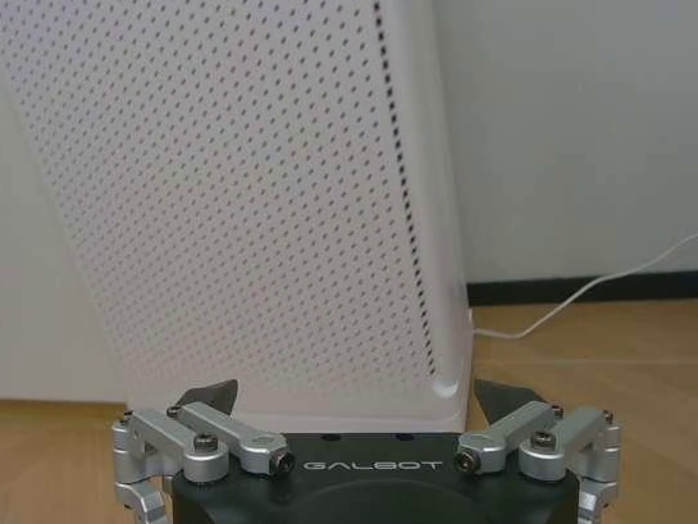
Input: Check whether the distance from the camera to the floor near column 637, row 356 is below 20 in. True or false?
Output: False.
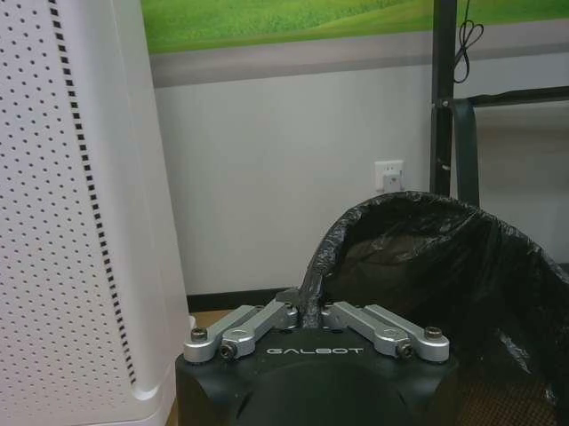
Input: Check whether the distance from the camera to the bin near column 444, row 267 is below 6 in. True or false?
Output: False.
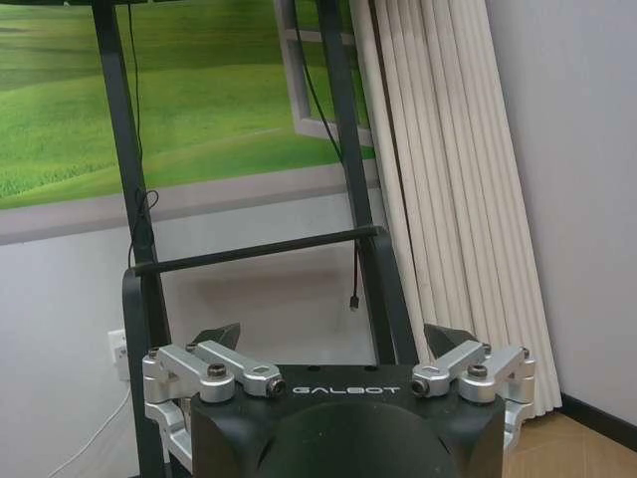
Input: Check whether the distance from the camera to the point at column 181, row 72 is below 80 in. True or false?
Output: True.
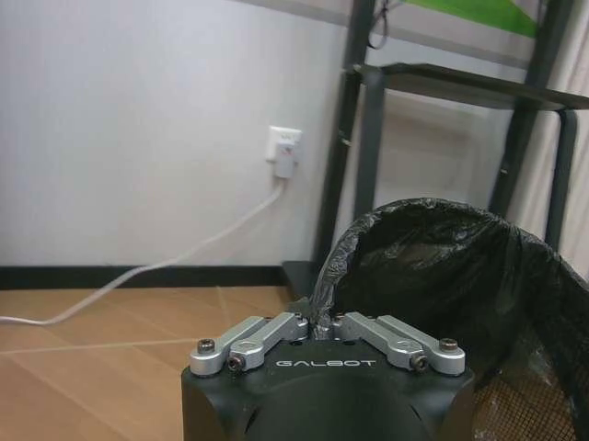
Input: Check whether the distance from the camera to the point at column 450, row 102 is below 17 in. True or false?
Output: False.
